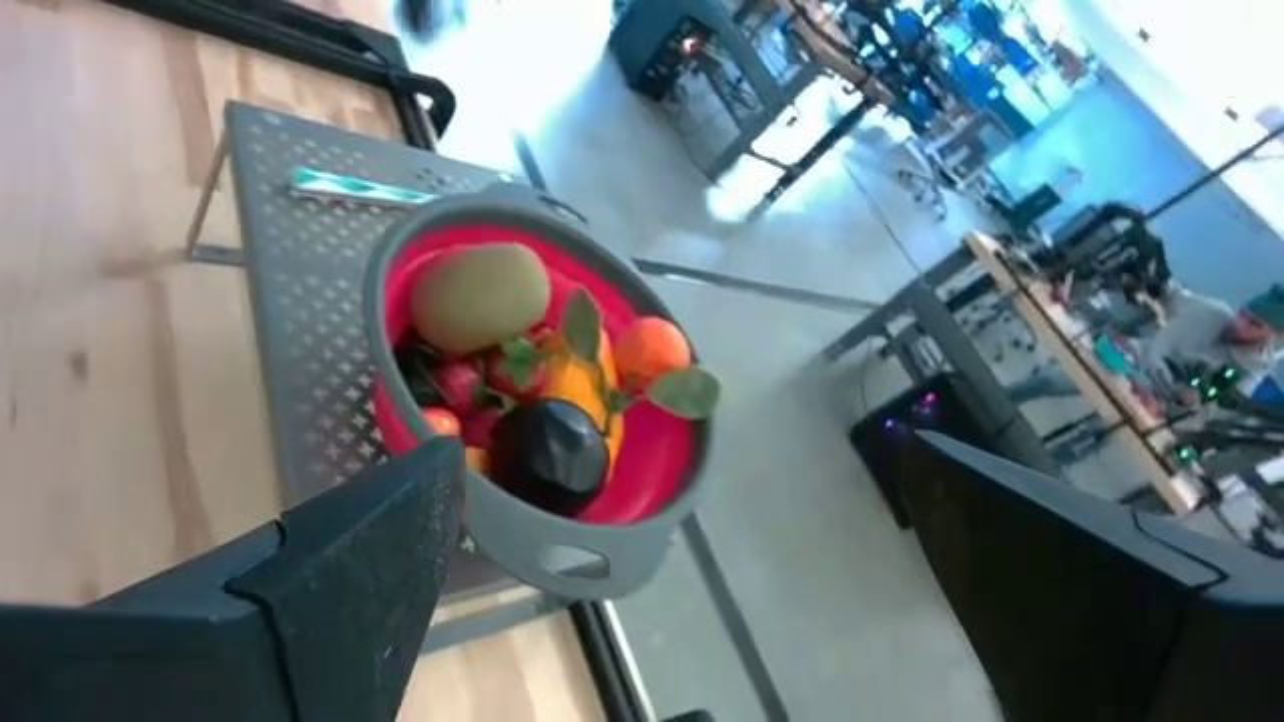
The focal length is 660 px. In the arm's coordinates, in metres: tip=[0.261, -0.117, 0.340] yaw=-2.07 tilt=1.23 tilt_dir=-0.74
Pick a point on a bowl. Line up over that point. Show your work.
Bowl: at (679, 472)
Where the gripper would land: below the image
Offset right in the image ≈ 0.118 m
Offset up in the image ≈ 0.142 m
Image right, in the arm's axes = (cos(yaw), sin(yaw)) = (cos(-2.07), sin(-2.07)) = (-0.479, -0.878)
Image up, in the arm's axes = (-sin(yaw), cos(yaw)) = (0.878, -0.479)
Move = offset right · image right + offset up · image up = 0.118 · (-0.479, -0.878) + 0.142 · (0.878, -0.479) = (0.068, -0.172) m
Target = tip + move = (0.261, -0.117) + (0.068, -0.172) = (0.329, -0.289) m
Length of the move = √(0.068² + (-0.172)²) = 0.185 m
Lined up to begin with (within 0.02 m)? 0.185 ≥ 0.02, so no
